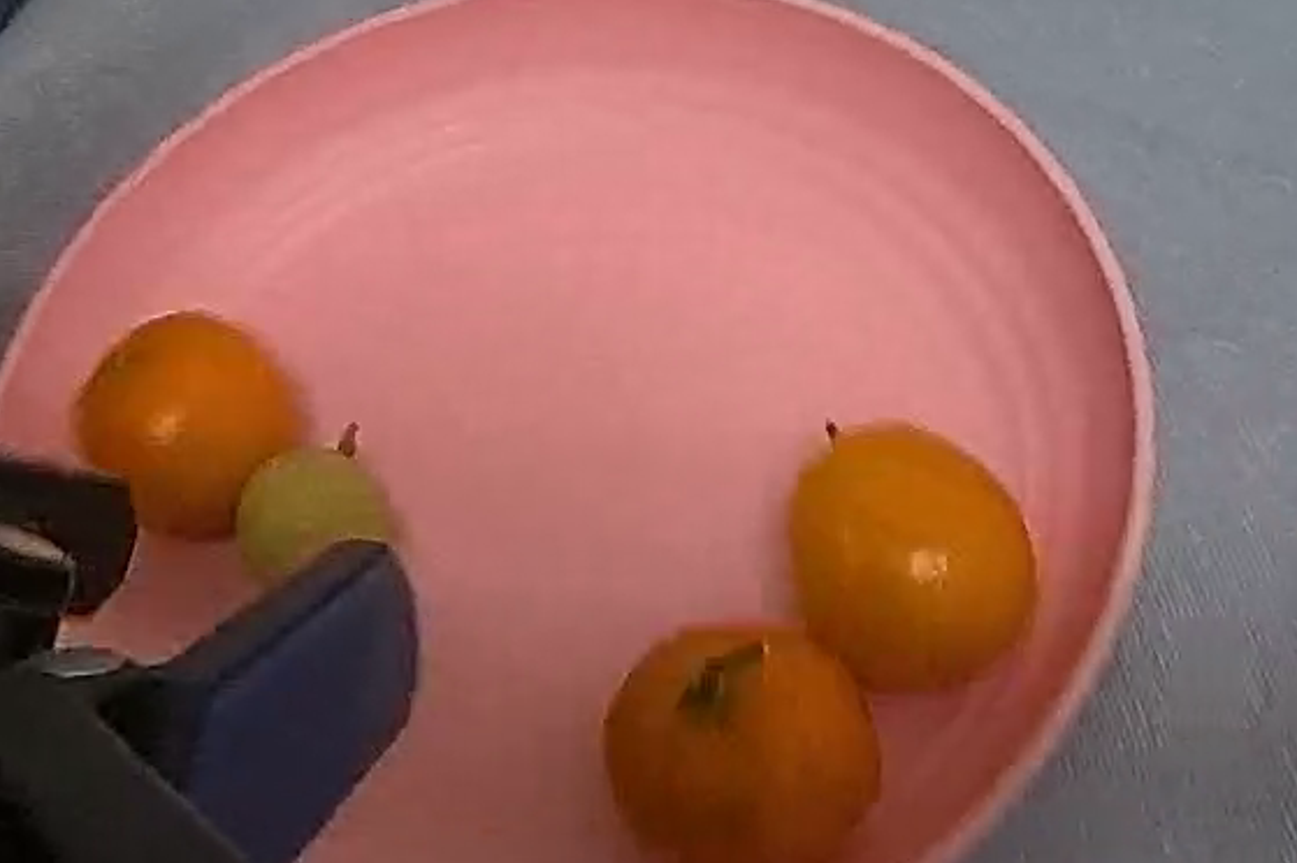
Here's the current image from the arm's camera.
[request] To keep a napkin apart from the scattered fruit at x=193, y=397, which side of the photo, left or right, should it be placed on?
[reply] right
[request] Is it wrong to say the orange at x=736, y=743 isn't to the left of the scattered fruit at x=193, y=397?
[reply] no
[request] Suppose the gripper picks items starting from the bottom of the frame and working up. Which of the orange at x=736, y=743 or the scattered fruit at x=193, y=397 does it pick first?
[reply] the orange
